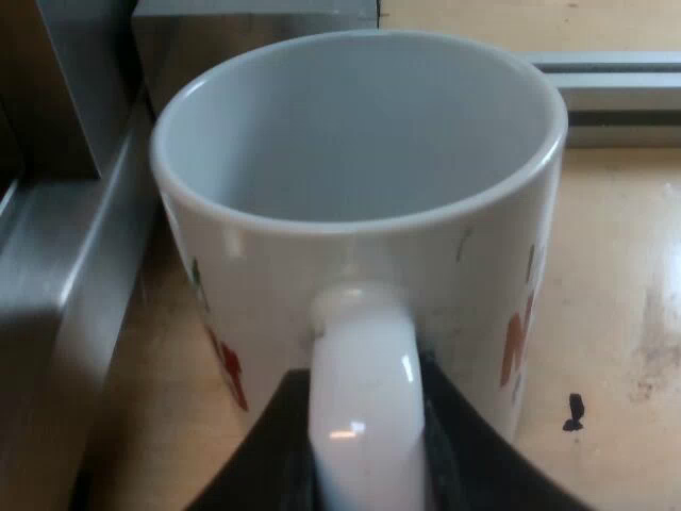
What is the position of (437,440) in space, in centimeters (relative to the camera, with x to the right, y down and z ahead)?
(1.1, 2.2, 8.3)

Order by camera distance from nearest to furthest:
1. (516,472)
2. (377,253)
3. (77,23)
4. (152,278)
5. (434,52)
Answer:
1. (516,472)
2. (377,253)
3. (434,52)
4. (77,23)
5. (152,278)

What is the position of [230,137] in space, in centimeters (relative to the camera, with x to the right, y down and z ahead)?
(-2.8, -3.0, 15.1)

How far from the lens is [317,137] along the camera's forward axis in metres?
0.167

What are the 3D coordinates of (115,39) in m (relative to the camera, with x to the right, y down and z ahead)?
(-0.073, -0.070, 0.203)

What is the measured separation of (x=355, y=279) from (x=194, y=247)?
0.110 ft

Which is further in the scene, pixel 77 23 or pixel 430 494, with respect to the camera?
pixel 77 23

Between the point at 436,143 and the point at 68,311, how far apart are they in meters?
0.099

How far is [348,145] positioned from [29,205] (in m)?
0.088

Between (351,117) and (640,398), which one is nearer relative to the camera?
(351,117)

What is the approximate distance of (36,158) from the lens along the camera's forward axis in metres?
0.185

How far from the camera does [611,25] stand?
0.359 m

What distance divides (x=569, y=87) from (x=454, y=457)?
0.223m

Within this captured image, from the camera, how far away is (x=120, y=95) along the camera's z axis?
20.5 cm

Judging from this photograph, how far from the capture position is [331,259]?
0.336 feet

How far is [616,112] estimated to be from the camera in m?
0.272

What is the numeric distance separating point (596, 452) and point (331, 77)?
12.5 cm

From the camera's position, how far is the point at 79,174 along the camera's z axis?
0.188m

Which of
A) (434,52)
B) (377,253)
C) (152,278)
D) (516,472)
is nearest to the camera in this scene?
(516,472)

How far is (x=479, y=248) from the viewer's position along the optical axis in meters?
0.109

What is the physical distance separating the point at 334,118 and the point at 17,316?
89mm

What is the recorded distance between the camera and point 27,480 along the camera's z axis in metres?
0.136

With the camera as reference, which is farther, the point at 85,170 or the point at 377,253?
the point at 85,170
